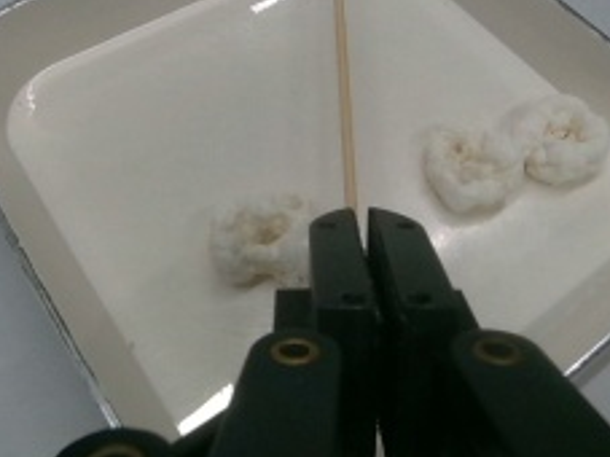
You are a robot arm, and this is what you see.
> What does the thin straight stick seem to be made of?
Wood
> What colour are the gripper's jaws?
Black
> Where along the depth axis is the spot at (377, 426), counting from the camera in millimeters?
82 mm
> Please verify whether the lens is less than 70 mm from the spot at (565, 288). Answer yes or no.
no
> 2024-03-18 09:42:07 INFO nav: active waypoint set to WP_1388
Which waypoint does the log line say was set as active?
The active waypoint was set to WP_1388.
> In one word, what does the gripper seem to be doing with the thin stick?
Grasping
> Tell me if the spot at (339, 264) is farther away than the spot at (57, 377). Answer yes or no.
no
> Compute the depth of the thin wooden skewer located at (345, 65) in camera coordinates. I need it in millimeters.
168 mm
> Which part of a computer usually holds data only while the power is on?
RAM
